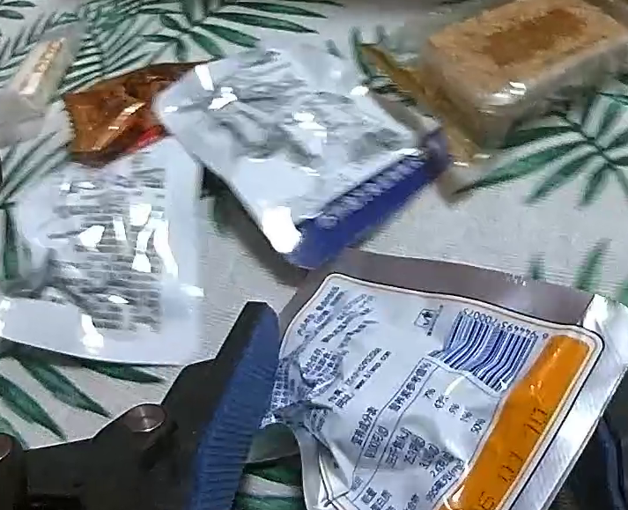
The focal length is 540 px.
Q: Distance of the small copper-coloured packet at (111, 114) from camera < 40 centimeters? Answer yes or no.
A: Yes.
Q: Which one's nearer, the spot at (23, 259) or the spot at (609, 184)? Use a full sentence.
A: Between the spot at (23, 259) and the spot at (609, 184), the one that comes first in depth is the spot at (609, 184).
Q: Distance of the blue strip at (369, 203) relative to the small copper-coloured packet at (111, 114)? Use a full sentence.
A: As the crow flies, the small copper-coloured packet at (111, 114) to the blue strip at (369, 203) is 9.6 centimeters.
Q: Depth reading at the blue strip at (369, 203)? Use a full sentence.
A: The depth of the blue strip at (369, 203) is 14.7 centimeters.
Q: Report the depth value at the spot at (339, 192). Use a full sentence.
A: From the lens, the spot at (339, 192) is about 14.7 centimeters away.
